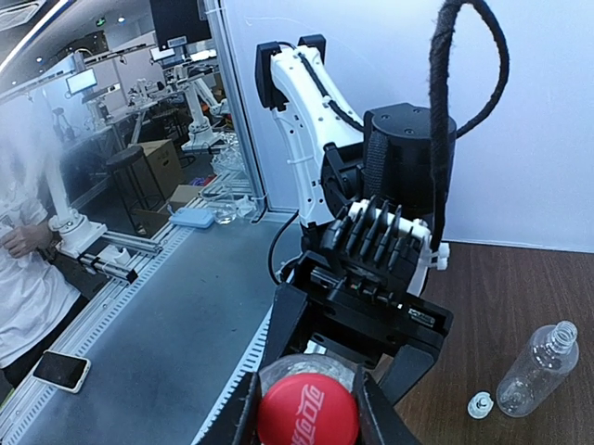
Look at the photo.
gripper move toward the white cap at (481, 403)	Right 23.8 cm, down 26.7 cm, forward 13.7 cm.
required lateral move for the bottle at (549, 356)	Right.
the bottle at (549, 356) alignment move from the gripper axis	Right 26.5 cm, down 14.4 cm.
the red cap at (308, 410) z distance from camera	7.7 cm.
